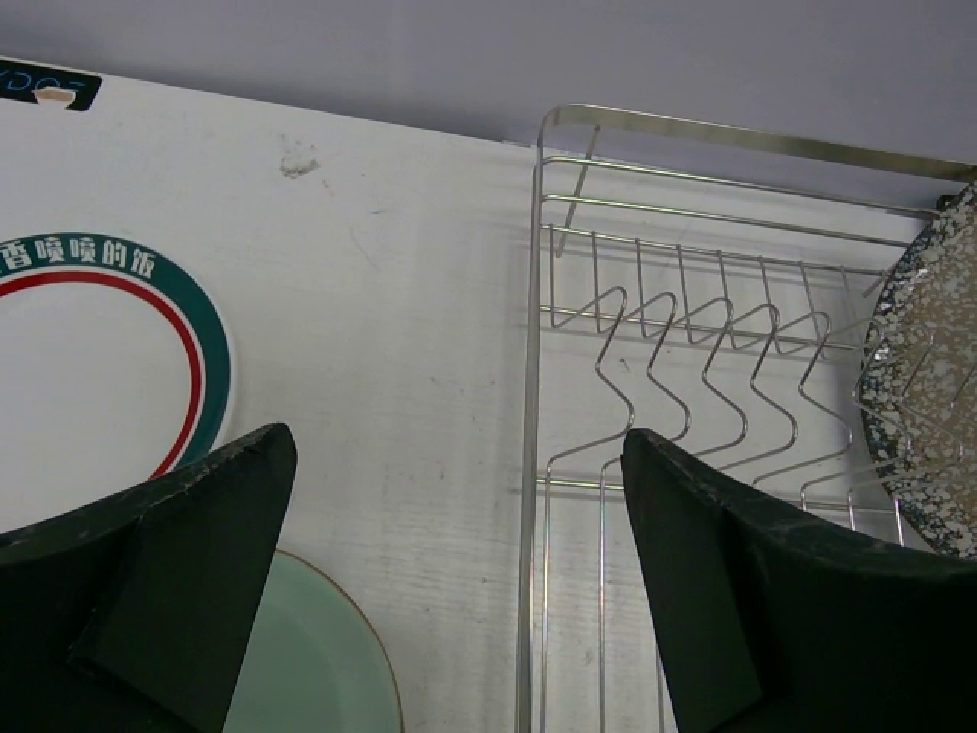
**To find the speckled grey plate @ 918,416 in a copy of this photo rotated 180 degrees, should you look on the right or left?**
left

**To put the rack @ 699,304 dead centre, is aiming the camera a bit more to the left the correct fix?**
no

